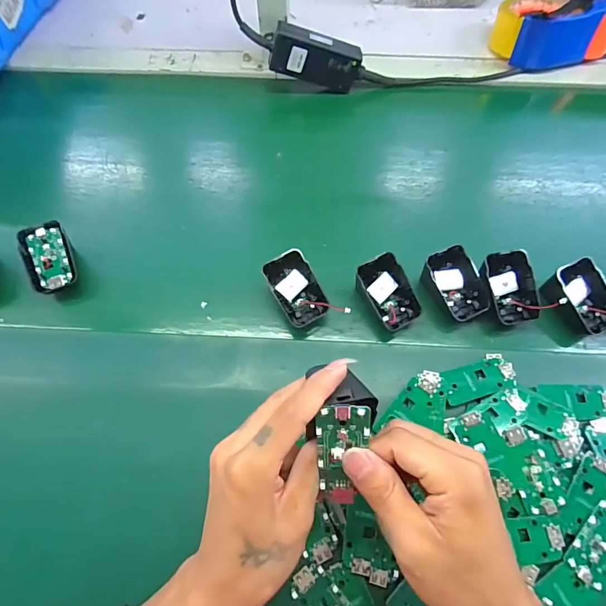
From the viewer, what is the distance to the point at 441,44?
611 mm

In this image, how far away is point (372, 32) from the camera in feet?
2.06

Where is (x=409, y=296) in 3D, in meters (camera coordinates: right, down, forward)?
(0.102, -0.007, 0.382)

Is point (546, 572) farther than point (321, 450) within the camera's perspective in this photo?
Yes

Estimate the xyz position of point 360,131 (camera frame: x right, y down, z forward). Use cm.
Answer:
(9.3, -27.7, 64.5)

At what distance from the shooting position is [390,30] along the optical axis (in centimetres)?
63.1

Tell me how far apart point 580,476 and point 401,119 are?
0.56 meters

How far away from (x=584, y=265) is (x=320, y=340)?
10.41 inches

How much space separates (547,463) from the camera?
12.37 inches

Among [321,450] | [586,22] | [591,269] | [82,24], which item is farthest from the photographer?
[82,24]

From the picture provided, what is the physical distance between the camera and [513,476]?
0.31m

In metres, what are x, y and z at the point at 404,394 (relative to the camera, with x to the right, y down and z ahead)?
(0.088, 0.079, 0.343)

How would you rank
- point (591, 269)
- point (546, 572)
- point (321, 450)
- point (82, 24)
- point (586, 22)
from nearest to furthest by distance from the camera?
point (321, 450), point (546, 572), point (591, 269), point (586, 22), point (82, 24)

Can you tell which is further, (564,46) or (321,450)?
(564,46)

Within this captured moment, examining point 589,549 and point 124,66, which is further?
point 124,66

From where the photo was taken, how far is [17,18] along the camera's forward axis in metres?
0.61

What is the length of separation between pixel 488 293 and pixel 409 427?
0.19 m

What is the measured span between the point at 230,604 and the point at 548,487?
0.25 metres

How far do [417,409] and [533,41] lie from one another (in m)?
0.55

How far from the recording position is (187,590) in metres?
0.23

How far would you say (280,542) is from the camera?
8.73 inches

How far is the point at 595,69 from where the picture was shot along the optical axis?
1.951ft

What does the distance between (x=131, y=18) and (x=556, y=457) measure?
0.83m
